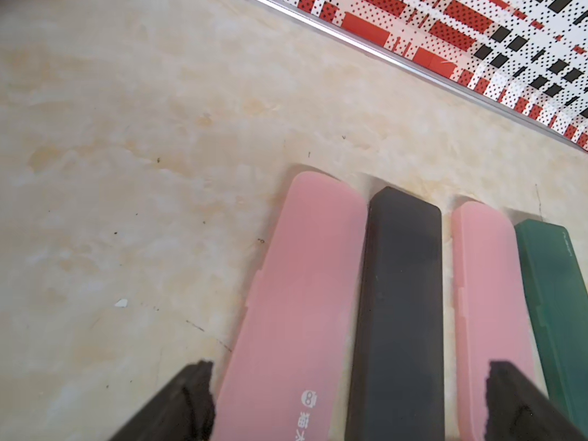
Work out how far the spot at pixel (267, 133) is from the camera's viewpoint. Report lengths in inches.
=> 13.3 inches.
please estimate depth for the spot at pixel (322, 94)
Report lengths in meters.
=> 0.379 meters.
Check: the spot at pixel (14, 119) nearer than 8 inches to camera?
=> No.
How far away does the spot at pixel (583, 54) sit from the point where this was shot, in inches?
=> 17.1 inches.
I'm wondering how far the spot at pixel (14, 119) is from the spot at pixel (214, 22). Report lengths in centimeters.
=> 18.7 centimeters.
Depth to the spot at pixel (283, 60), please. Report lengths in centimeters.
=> 37.8 centimeters.
